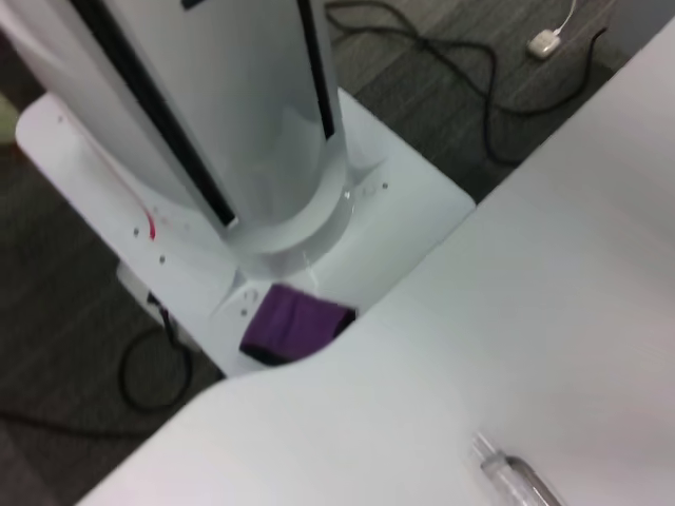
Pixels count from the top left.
(1) Camera-to-surface at (336, 391) range?
Solution: 0.282 m.
(2) Range to the surface at (587, 196)?
Solution: 0.304 m.
(3) Estimate the true distance between the surface at (296, 320) and the surface at (23, 305).
Solution: 0.602 m.
(4) Estimate the distance between the camera and the surface at (296, 320).
Solution: 0.811 m.
